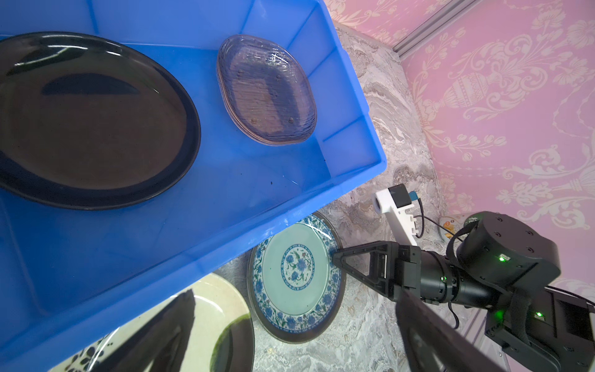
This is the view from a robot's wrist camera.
[INFO] sideways and up-down fingertip shift to the black plate at (100,124): Left: 16.7 centimeters; up: 4.9 centimeters
[INFO] the blue bin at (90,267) fingertip range: 18.4 centimeters
[INFO] left/right shift for the teal-patterned plate at (296,283): Right: 0.4 centimeters
